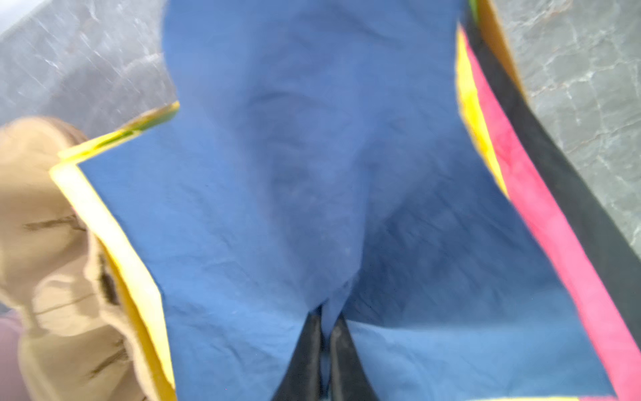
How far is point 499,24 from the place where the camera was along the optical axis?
0.427 ft

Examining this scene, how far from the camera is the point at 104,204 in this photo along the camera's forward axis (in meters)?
0.113

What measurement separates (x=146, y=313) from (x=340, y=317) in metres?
0.116

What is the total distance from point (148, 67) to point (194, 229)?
0.139 meters

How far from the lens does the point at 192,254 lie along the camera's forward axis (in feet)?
0.381

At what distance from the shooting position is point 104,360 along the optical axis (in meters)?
0.173

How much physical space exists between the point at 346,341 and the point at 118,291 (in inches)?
5.17

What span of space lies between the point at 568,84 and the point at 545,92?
0.012 meters

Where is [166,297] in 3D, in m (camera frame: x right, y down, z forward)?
(-0.086, 0.053, 0.122)

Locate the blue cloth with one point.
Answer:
(312, 156)

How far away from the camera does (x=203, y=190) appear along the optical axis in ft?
0.363

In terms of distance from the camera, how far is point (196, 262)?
0.383 ft

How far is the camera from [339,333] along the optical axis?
7.6 cm

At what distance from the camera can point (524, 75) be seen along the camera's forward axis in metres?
0.131

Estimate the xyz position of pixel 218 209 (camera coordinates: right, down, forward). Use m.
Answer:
(-0.053, 0.007, 0.112)
